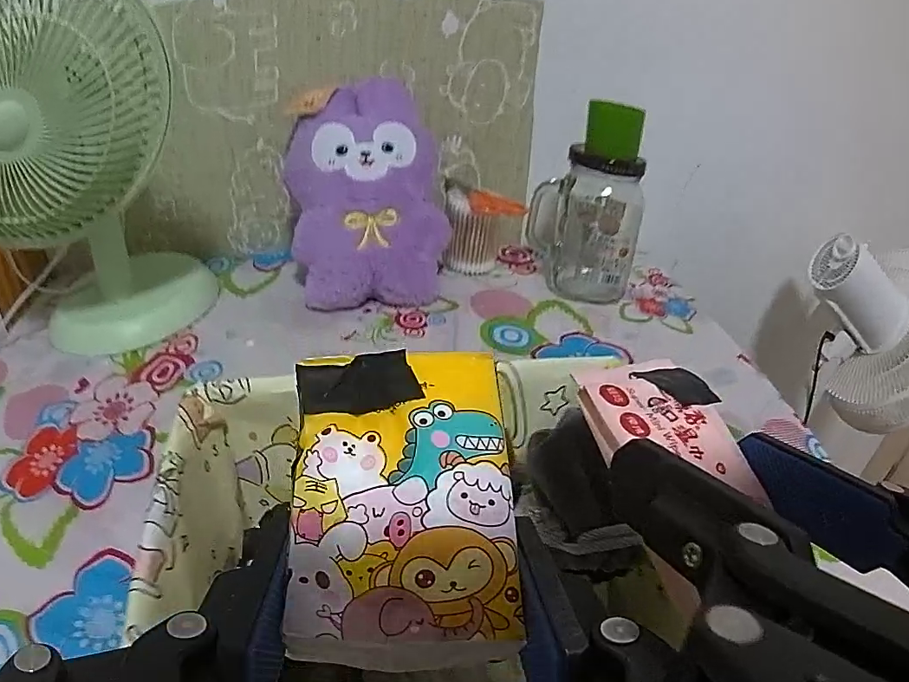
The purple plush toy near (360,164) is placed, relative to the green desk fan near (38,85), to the right in this shot.
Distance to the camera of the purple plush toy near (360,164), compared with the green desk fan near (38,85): farther.
